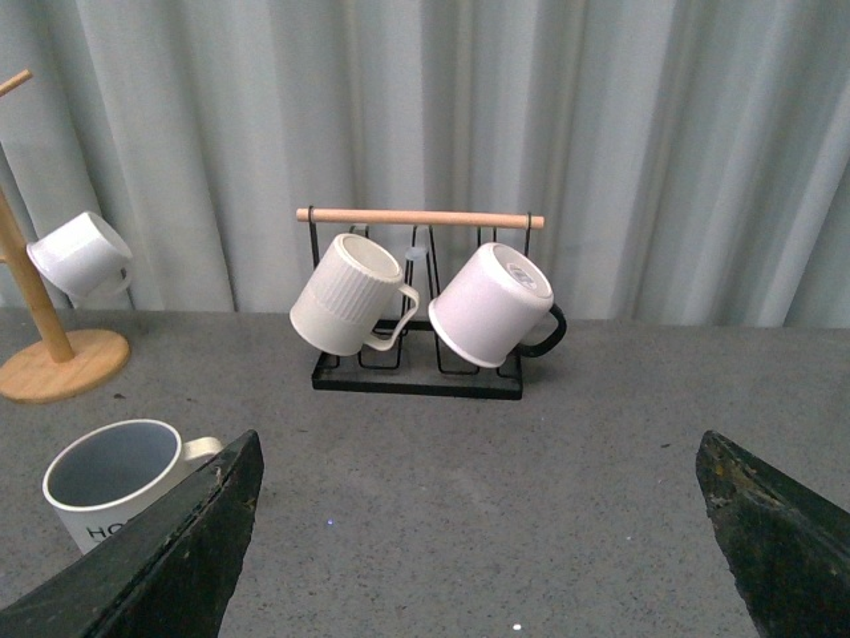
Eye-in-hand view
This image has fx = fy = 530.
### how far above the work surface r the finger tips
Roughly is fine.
I'd estimate 11 inches.

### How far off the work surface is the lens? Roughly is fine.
It's 14 inches up.

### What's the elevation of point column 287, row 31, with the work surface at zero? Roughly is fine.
It's 13 inches up.

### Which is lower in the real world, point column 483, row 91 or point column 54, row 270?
It's point column 54, row 270.

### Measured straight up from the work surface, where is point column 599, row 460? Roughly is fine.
Its height is 0 inches.

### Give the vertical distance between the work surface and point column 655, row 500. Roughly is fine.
It's 0 inches up.

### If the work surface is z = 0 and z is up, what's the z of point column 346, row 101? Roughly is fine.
Its height is 10 inches.

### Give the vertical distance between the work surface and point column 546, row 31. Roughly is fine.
It's 13 inches up.

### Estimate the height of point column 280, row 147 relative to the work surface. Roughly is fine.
It's 9 inches up.

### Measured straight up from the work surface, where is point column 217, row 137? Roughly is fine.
Its height is 9 inches.

